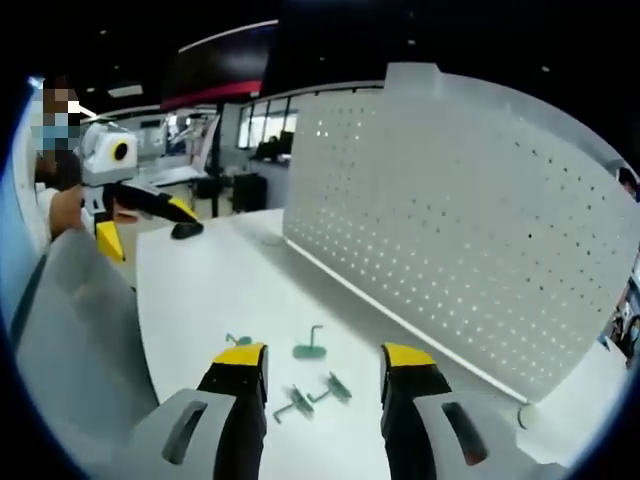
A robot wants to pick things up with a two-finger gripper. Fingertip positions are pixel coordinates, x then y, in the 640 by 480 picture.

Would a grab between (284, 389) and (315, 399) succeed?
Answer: No

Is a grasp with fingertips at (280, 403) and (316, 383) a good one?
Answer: Yes

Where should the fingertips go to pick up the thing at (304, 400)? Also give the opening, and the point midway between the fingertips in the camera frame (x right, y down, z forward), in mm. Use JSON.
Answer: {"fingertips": [[292, 403], [311, 393]], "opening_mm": 26, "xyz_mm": [-25, 174, 199]}

